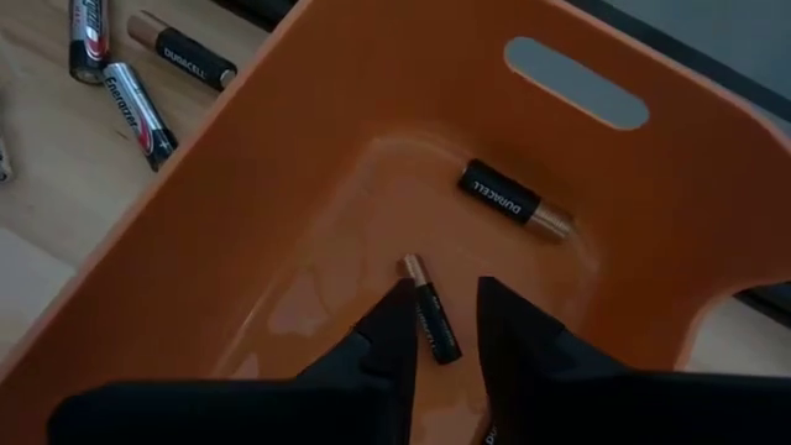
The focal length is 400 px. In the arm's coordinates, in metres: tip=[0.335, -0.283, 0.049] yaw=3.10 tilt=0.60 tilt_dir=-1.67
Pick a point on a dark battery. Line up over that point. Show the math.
Dark battery: pixel (431, 310)
Where the gripper would land: (421, 301)
Offset right in the picture: about 0.004 m
Offset up in the picture: about -0.004 m
Picture right, in the arm's axes = (cos(yaw), sin(yaw)) = (cos(3.10), sin(3.10)) = (-0.999, 0.042)
Picture up, in the arm's axes = (-sin(yaw), cos(yaw)) = (-0.042, -0.999)
Move = offset right * picture right + offset up * picture up = 0.004 * (-0.999, 0.042) + (-0.004) * (-0.042, -0.999) = (-0.004, 0.004) m
Goal = tip + move = (0.335, -0.283) + (-0.004, 0.004) = (0.331, -0.279) m
Length of the move = sqrt((-0.004)^2 + 0.004^2) = 0.006 m
Already lined up (within 0.02 m)? 0.006 < 0.02, so yes
